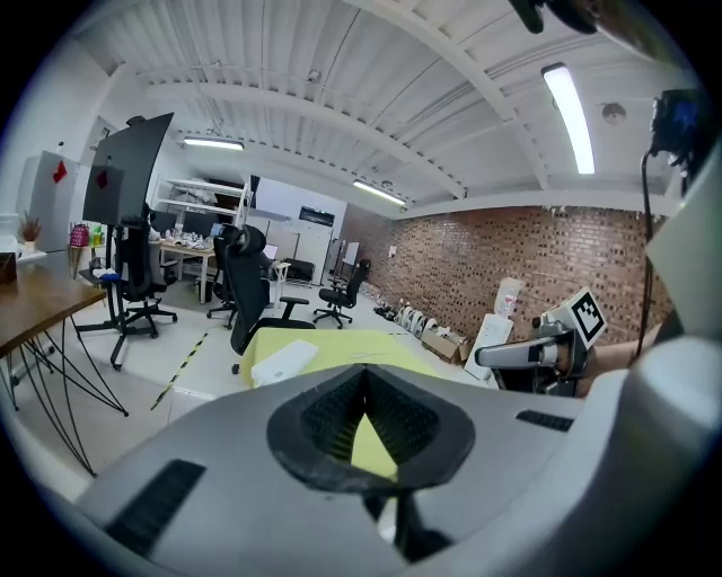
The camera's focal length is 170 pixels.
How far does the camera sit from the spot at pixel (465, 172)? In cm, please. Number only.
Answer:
220.0
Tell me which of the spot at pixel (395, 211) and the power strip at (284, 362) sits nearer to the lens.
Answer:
power strip at (284, 362)
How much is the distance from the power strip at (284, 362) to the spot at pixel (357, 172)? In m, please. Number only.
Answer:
3.777
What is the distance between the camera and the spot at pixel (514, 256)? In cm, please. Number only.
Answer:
179.7
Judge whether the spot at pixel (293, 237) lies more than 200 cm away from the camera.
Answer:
yes
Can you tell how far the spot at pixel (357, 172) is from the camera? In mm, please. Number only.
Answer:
3244
